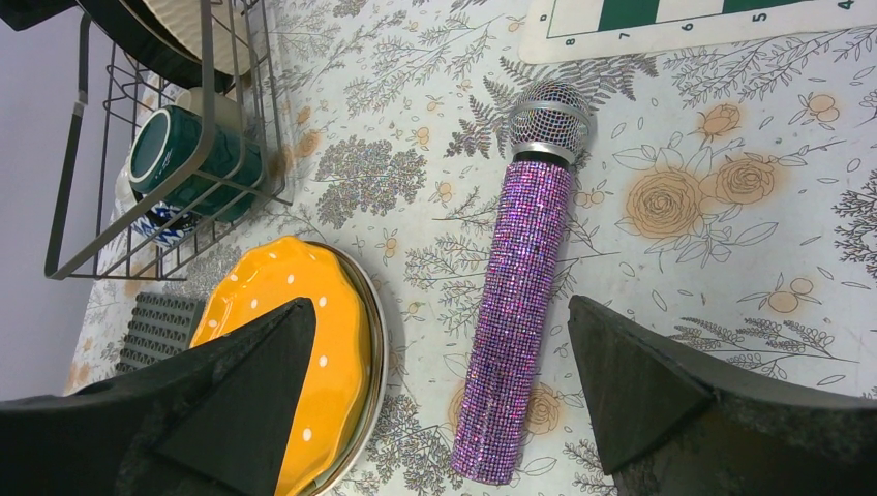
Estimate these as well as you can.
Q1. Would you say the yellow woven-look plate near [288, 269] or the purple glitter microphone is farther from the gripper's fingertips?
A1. The yellow woven-look plate.

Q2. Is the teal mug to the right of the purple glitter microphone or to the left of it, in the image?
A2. Left.

